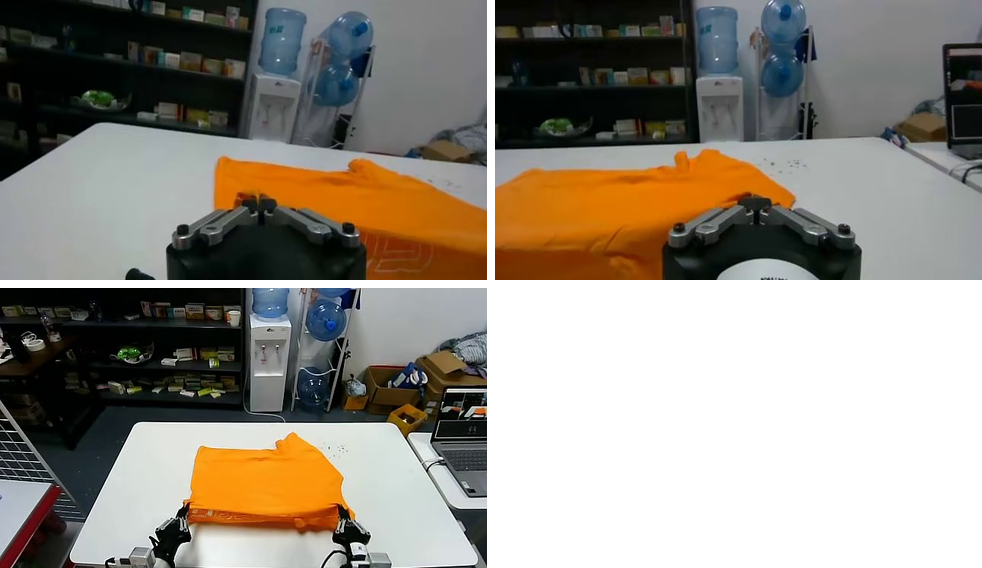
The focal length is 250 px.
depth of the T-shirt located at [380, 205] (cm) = 47
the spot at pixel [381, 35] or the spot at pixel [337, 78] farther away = spot at pixel [381, 35]
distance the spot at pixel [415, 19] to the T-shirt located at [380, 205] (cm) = 199
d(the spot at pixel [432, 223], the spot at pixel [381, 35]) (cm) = 186
